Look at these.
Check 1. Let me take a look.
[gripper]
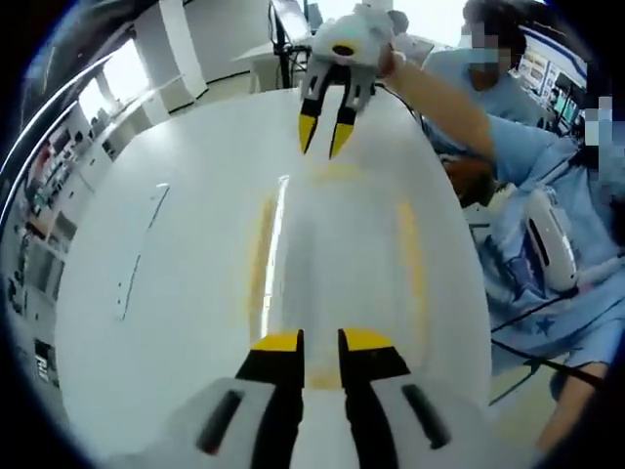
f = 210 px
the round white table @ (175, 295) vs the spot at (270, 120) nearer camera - the round white table @ (175, 295)
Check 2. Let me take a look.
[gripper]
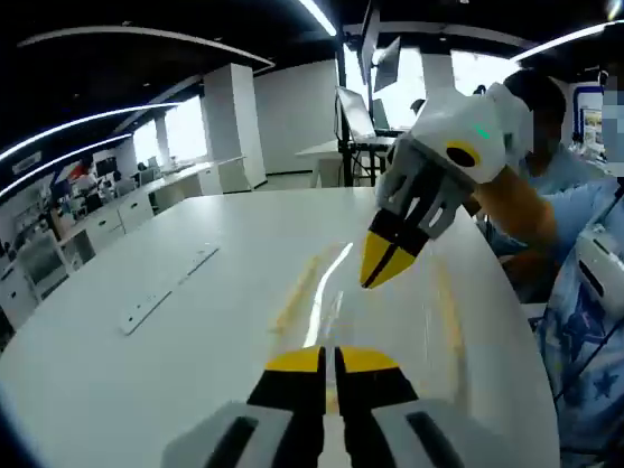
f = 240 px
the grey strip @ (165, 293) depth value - 378 millimeters
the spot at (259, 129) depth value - 5127 millimeters
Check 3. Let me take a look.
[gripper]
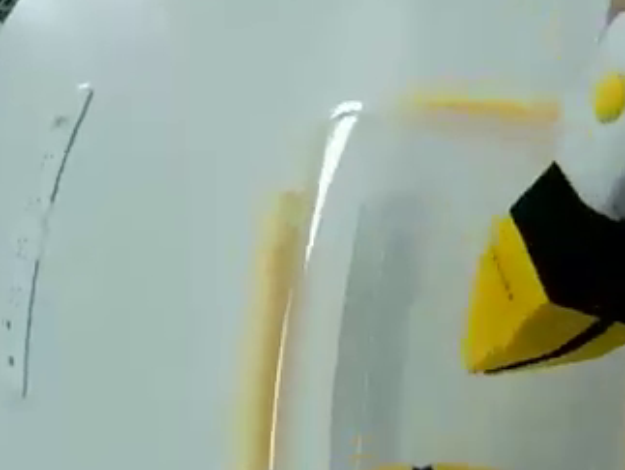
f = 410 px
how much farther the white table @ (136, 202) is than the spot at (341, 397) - 85 millimeters
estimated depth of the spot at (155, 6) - 369 millimeters
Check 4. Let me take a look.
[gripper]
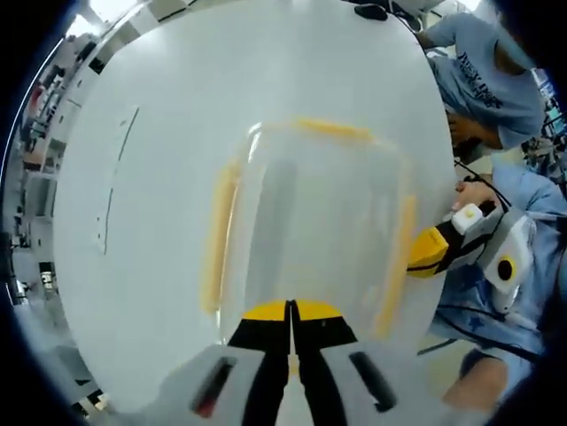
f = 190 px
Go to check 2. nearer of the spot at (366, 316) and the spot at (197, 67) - the spot at (366, 316)
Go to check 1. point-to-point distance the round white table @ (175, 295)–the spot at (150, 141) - 691 millimeters
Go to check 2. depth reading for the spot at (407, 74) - 3787 millimeters
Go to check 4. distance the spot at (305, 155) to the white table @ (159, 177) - 204 millimeters
